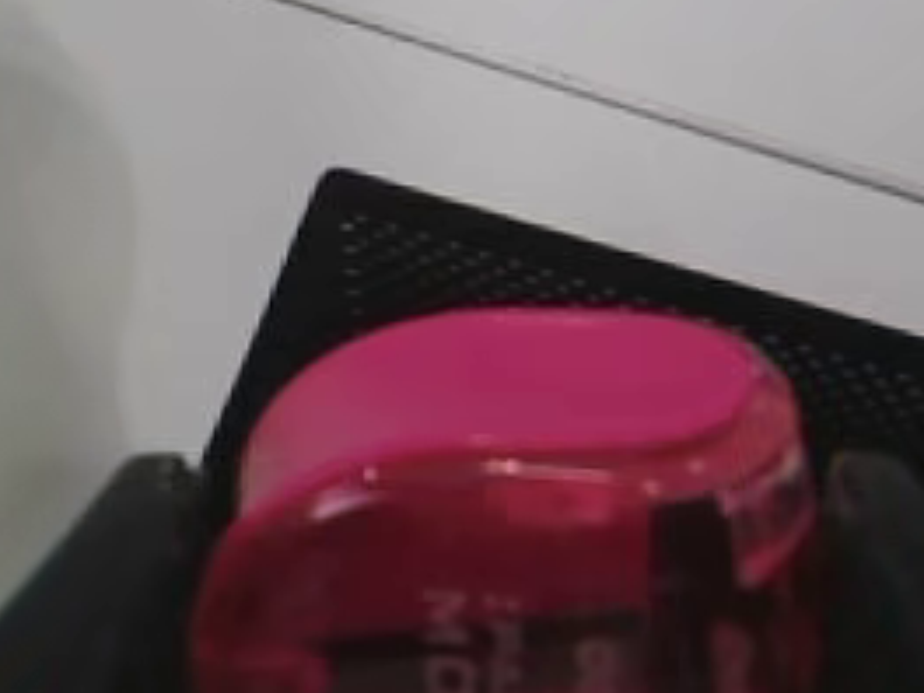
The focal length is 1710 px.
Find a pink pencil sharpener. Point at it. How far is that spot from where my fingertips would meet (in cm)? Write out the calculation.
Where the fingertips would meet: pixel (497, 506), depth ≈ 12.1 cm
Pink pencil sharpener: pixel (512, 631), depth ≈ 10.6 cm
Forward = object depth - fingertip depth = 10.6 - 12.1 = -1.5 cm
Right of the fingertips ≈ 0.1 cm
Down from the fingertips ≈ 0.4 cm
Straight-line distance = √(forward² + right² + down²) = √((-1.5)² + 0.1² + 0.4²) = 1.6 cm
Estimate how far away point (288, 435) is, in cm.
10.8
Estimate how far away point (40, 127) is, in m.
0.291
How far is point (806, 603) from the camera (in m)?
0.106
